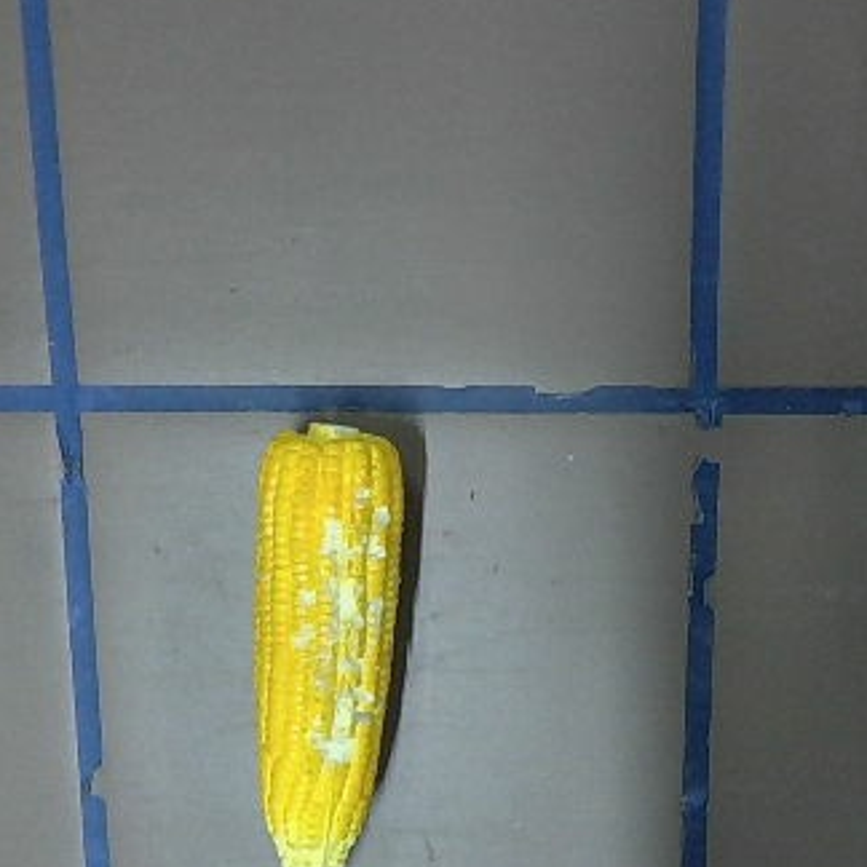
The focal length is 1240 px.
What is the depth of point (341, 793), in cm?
45.2
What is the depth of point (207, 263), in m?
0.454
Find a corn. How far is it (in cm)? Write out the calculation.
Pixel: (333, 477)
Endpoints: (255, 662), (388, 668)
Size in the image = √((388 - 255)² + (668 - 662)²) = 133 px
True size ≈ 4.8 cm
Depth = focal length × true size / size in the image = 1240 × 4.8 / 133 = 44.8 cm
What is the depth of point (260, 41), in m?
0.437
